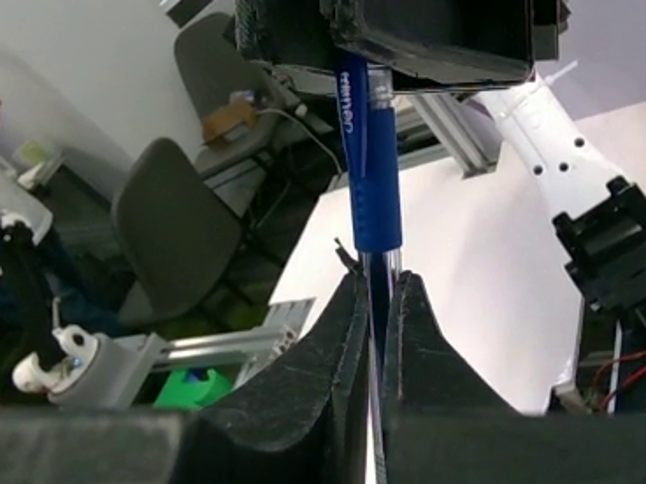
Input: From the camera, how far is the surface at x=515, y=318? (Unit: feet)
Output: 2.1
Input: From the camera, how far is the surface at x=632, y=85? (Unit: feet)
Output: 2.3
Input: Between the surface at x=178, y=130 and the surface at x=144, y=246, which is nearer the lens?
Output: surface at x=144, y=246
Input: Please report the distance between the lens and the surface at x=381, y=7. (Unit: feet)
Output: 0.3
Input: Camera-to-surface at x=113, y=185 range? (Unit: feet)
Output: 9.5
Input: Estimate, in the real 3D scene, the distance from the surface at x=632, y=85 to the surface at x=144, y=246. (Unit: feet)
Output: 4.8
Input: What depth would a depth sensor at the camera report for the surface at x=243, y=123? (Unit: feet)
Output: 8.6
